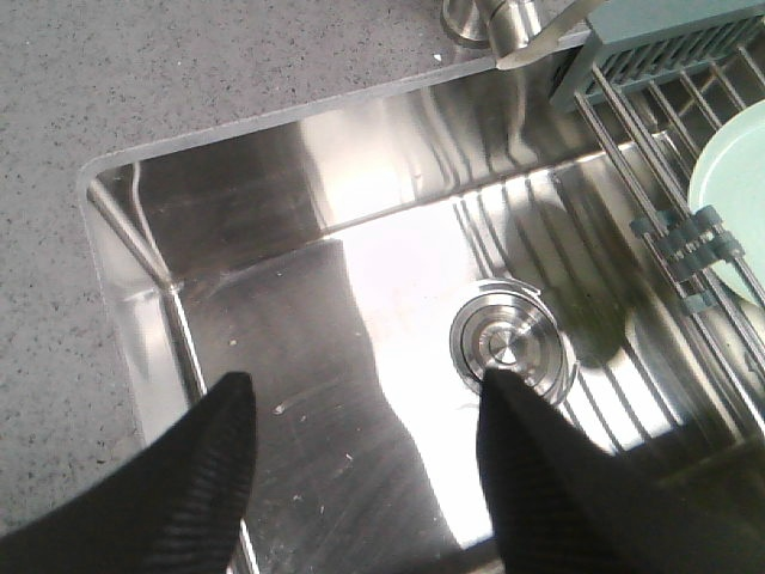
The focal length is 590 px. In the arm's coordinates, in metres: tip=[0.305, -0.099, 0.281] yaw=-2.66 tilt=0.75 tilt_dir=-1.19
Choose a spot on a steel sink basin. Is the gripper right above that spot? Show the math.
Steel sink basin: pixel (261, 232)
Going straight down, the gripper lands at: (311, 466)
Error right in the picture ≈ -0.045 m
Error up in the picture ≈ 0.158 m
Picture right, in the arm's axes = (cos(yaw), sin(yaw)) = (cos(-2.66), sin(-2.66)) = (-0.886, -0.463)
Picture up, in the arm's axes = (-sin(yaw), cos(yaw)) = (0.463, -0.886)
Move = error right × picture right + error up × picture up = -0.045 × (-0.886, -0.463) + 0.158 × (0.463, -0.886) = (0.113, -0.119) m
Goal = tip + move = (0.305, -0.099) + (0.113, -0.119) = (0.418, -0.218) m
Length of the move = √(0.113² + (-0.119)²) = 0.164 m
Lined up (within 0.02 m)? 0.164 ≥ 0.02, so no
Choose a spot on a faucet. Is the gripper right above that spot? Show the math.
Faucet: pixel (495, 18)
Going straight down, the gripper lands at: (311, 466)
Error right in the picture ≈ 0.089 m
Error up in the picture ≈ 0.235 m
Picture right, in the arm's axes = (cos(yaw), sin(yaw)) = (cos(-2.66), sin(-2.66)) = (-0.886, -0.463)
Picture up, in the arm's axes = (-sin(yaw), cos(yaw)) = (0.463, -0.886)
Move = error right × picture right + error up × picture up = 0.089 × (-0.886, -0.463) + 0.235 × (0.463, -0.886) = (0.030, -0.249) m
Goal = tip + move = (0.305, -0.099) + (0.030, -0.249) = (0.335, -0.348) m
Length of the move = √(0.030² + (-0.249)²) = 0.251 m
Lined up (within 0.02 m)? 0.251 ≥ 0.02, so no
